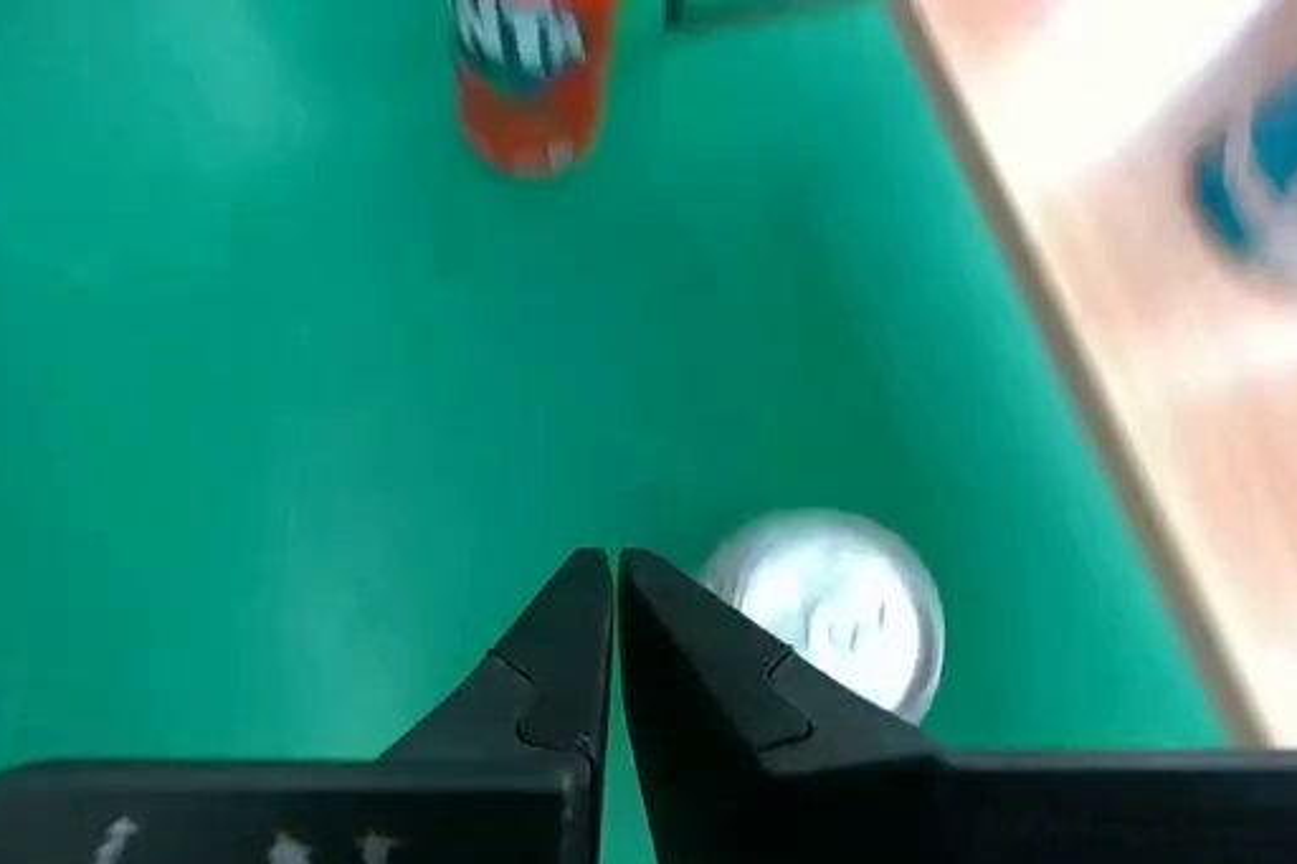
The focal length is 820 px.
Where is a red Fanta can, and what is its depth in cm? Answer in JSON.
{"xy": [530, 41], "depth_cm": 28.8}
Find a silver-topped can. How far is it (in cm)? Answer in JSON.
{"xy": [827, 581], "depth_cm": 21.5}
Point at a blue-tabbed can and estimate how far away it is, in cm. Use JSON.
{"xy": [1283, 165], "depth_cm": 18.9}
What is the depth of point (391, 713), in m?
0.315
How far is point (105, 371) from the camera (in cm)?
34.1
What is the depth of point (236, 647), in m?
0.317
